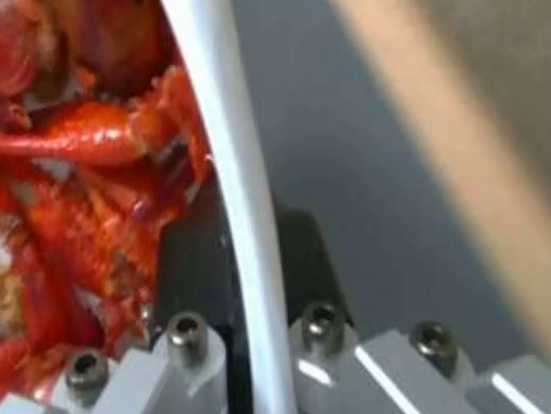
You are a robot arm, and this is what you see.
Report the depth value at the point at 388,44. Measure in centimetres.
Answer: About 22.3cm.
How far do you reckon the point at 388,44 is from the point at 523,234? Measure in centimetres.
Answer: They're about 7.3cm apart.
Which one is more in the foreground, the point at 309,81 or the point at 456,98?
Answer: The point at 456,98 is nearer the lens.
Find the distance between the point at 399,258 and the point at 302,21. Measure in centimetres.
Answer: Straight line: 9.0cm.
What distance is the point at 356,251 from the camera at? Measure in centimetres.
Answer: 23.4cm, roughly.
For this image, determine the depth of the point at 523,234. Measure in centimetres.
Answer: 20.1cm, roughly.
